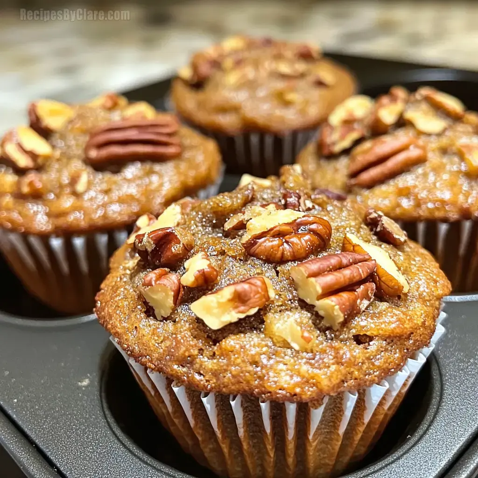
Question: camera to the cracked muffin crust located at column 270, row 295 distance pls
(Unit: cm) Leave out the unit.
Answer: 20.2

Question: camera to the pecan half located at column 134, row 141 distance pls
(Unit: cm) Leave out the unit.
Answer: 26.2

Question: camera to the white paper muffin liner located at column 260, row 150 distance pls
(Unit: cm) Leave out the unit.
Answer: 30.8

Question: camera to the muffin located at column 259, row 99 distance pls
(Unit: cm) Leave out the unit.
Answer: 30.4

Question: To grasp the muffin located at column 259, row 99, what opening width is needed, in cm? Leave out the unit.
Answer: 6.5

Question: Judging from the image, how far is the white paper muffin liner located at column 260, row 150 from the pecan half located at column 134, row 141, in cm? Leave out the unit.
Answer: 6.1

